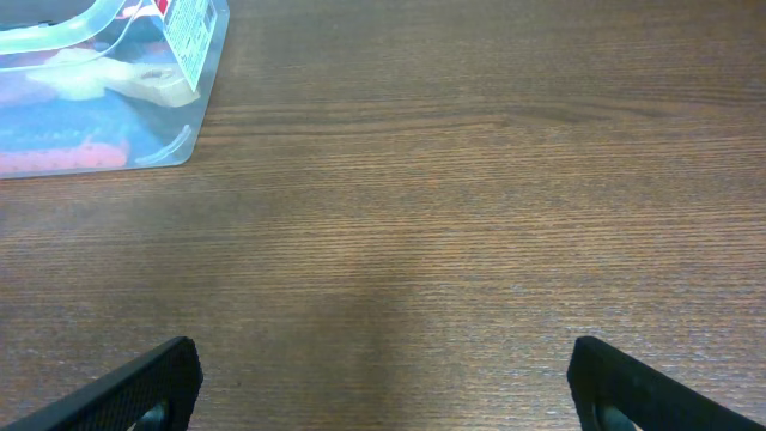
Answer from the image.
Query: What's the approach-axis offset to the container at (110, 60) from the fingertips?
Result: about 11.7 cm
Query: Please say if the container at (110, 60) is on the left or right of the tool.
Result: left
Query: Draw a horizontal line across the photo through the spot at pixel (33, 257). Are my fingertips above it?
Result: no
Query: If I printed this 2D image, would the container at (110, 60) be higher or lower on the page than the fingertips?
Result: higher
